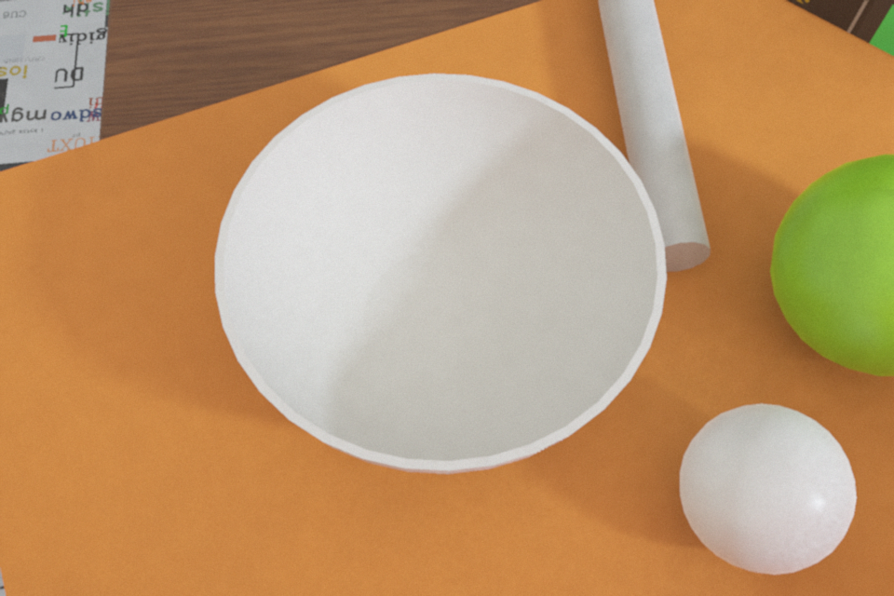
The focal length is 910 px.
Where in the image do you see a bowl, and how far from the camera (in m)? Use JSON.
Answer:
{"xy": [440, 273], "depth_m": 0.374}

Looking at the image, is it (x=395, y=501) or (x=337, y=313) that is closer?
(x=395, y=501)

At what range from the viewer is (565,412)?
0.318 m

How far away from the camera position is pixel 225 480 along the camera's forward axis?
0.339m

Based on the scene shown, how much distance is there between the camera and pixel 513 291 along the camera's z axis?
0.370 metres

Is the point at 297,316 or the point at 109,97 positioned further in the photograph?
the point at 109,97

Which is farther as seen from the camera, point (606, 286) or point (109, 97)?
point (109, 97)

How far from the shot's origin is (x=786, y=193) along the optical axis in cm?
39.7

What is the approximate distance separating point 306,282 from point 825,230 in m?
0.193

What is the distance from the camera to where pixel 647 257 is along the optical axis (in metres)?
0.322

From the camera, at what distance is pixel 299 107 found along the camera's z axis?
0.416 meters

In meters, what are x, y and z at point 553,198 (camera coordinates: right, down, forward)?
(0.043, -0.040, 0.364)

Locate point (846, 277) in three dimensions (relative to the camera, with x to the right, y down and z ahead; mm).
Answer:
(136, -7, 309)

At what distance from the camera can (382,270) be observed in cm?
37.4

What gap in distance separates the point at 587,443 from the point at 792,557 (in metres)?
0.085

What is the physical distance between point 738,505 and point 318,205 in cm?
19.2

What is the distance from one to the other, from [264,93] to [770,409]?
0.261 metres

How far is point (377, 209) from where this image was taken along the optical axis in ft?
1.231
